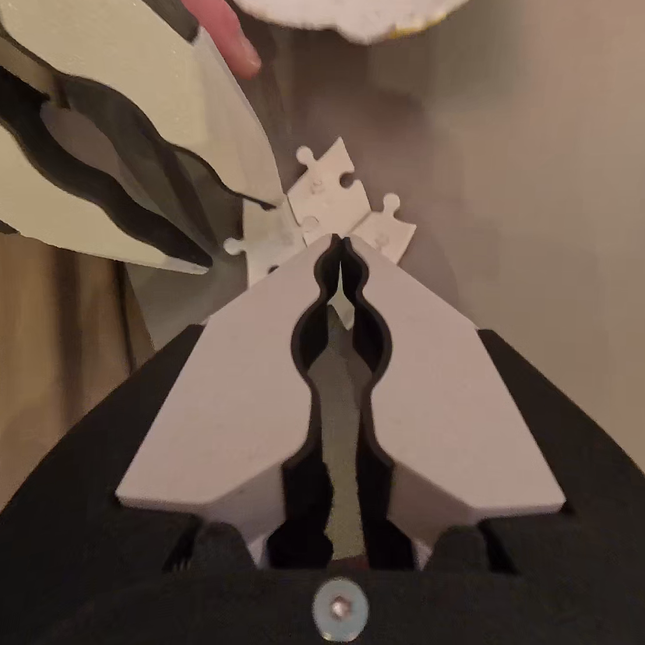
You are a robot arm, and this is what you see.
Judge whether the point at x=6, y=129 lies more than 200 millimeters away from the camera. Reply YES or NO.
NO
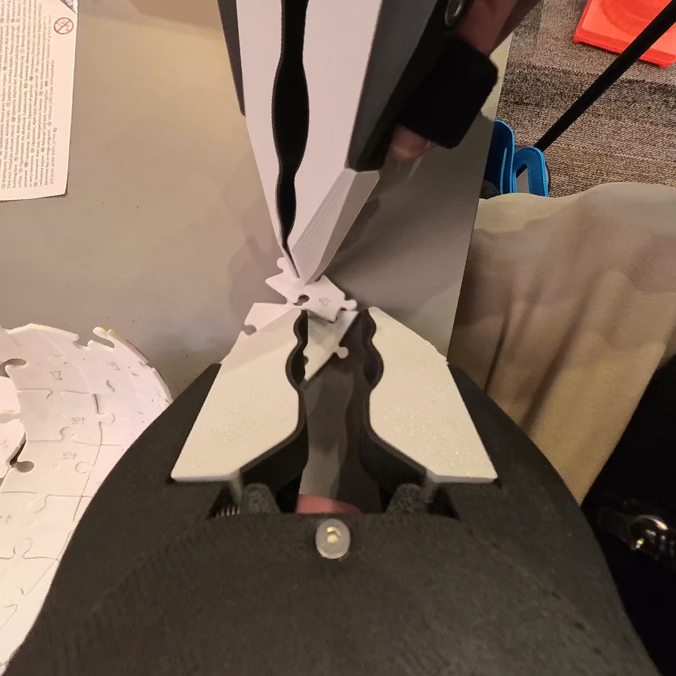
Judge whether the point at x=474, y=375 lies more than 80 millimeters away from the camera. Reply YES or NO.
YES
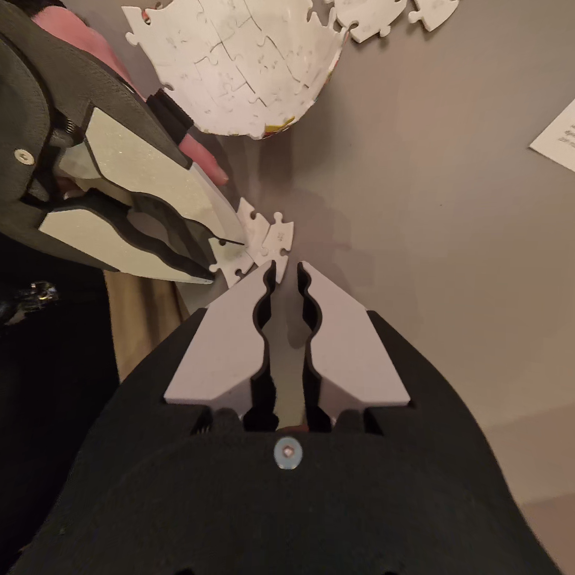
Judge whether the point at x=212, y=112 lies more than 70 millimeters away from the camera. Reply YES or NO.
YES
